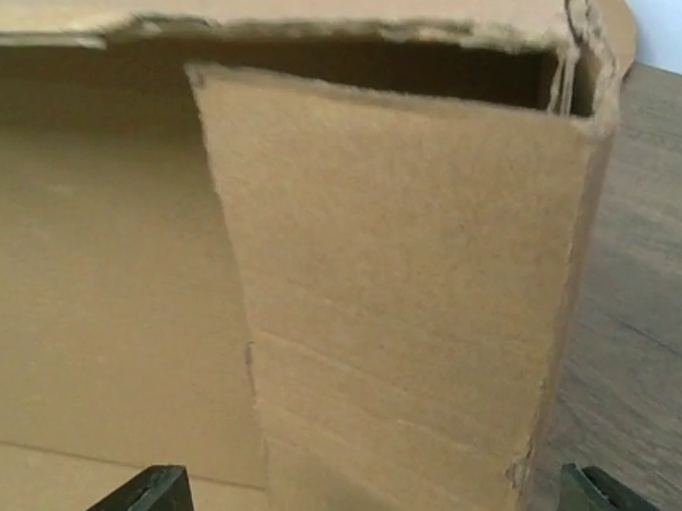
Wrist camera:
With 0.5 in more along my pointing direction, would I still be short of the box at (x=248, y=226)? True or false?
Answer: true
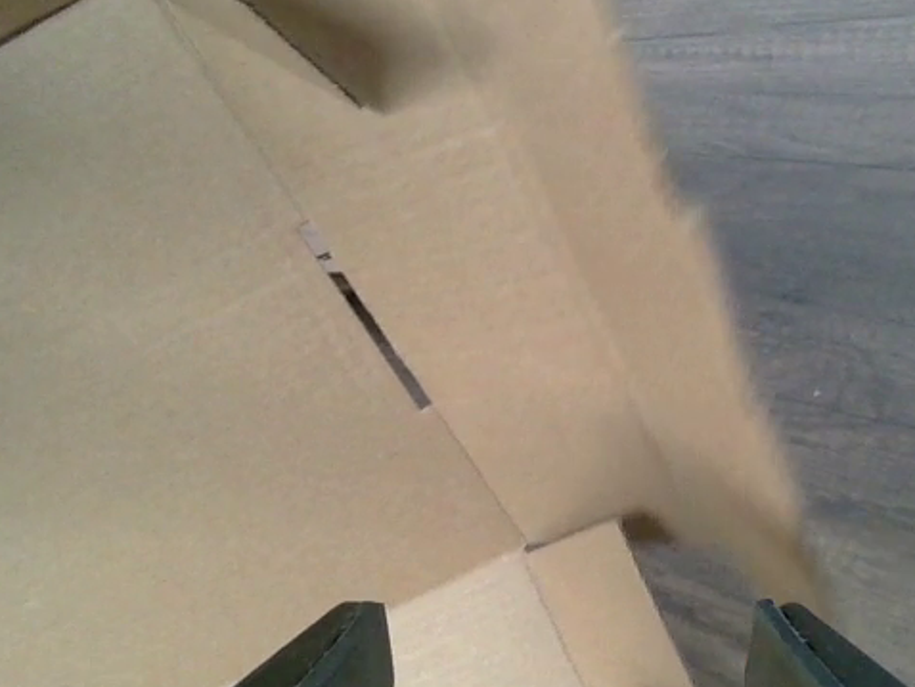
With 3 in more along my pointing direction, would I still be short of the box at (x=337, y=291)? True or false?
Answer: true
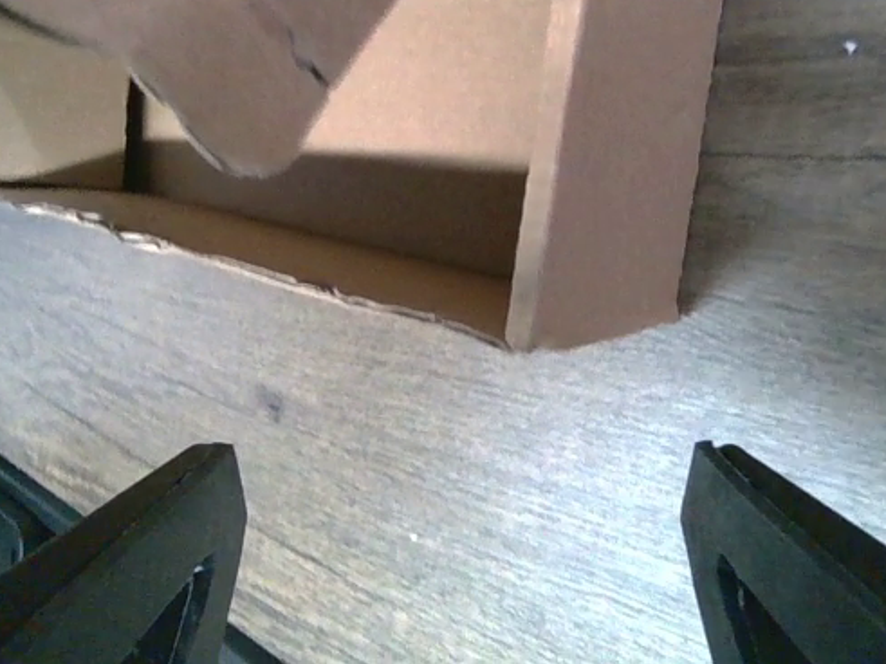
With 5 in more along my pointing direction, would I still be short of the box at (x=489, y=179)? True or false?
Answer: false
